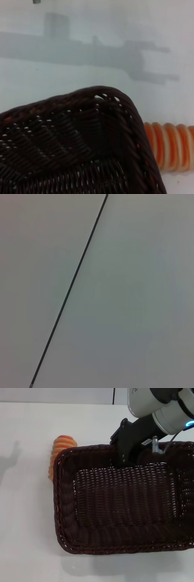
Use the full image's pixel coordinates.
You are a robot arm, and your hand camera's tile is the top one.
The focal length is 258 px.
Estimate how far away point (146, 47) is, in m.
0.48
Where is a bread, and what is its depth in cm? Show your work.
Location: (179, 147)
Opposite edges: (178, 124), (178, 172)
Span in the image = 172 - 124 = 48 px
Physical span ~ 5.9 cm
Depth = focal length * physical span / span in the image = 258 * 5.9 / 48 = 31.7 cm
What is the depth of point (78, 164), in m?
0.30
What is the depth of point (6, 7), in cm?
47.4
